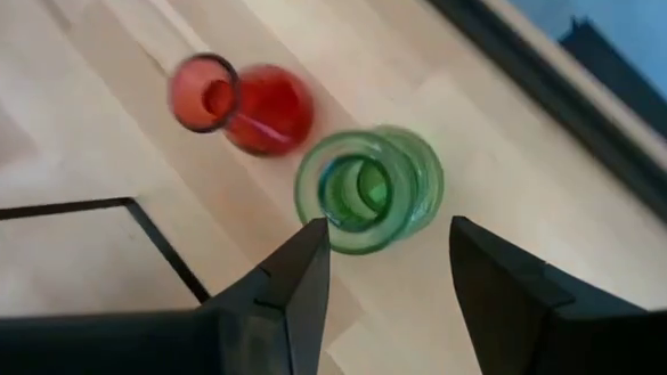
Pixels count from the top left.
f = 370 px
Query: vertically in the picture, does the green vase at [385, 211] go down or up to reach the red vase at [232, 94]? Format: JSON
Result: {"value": "up"}
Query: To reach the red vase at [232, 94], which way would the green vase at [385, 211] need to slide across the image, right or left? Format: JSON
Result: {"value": "left"}
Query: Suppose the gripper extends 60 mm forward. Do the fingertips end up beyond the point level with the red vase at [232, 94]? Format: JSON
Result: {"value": false}
